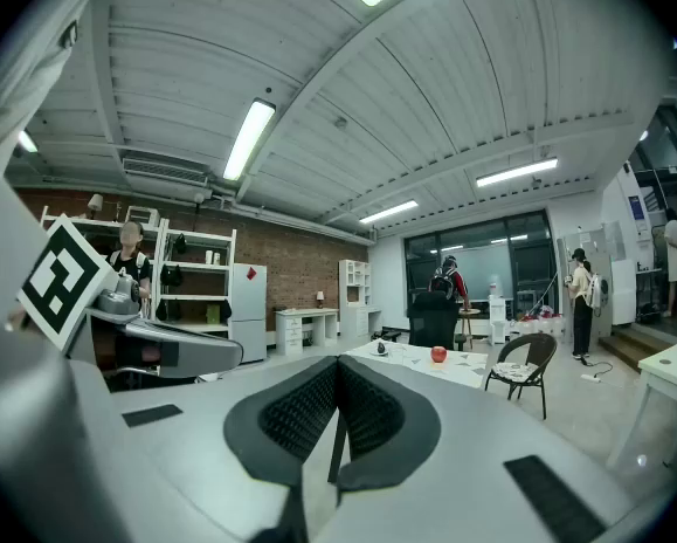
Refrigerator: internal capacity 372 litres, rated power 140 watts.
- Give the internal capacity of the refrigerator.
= 372 litres
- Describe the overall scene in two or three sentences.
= A wide-angle view shows a large indoor workspace with a white ceiling, bright strip lights and a brick wall lined with shelves, a fridge and white furniture. A table with a white top holds a red fruit and a small dark object, with chairs nearby. Several people are standing around the room, and dark gripper jaws fill the foreground.
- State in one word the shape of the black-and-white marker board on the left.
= Square
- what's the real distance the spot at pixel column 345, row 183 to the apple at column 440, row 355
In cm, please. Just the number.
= 284
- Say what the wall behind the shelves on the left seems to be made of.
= Reddish-brown brick
